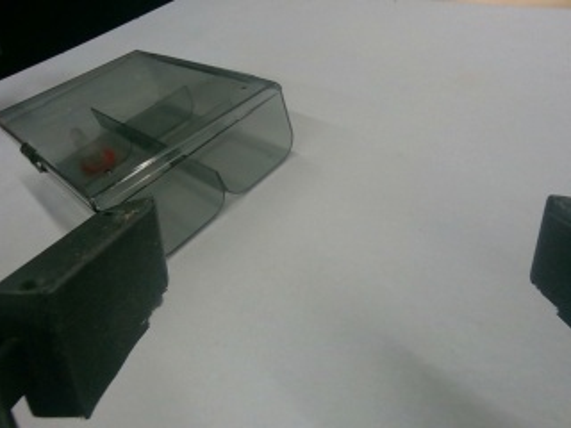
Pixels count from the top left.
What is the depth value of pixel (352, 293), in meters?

0.17 m

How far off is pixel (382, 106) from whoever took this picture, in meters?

0.28 m

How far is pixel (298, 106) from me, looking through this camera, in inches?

12 in

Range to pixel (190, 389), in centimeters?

16 cm

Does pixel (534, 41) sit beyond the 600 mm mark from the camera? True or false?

false

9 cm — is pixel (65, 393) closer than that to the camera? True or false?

true

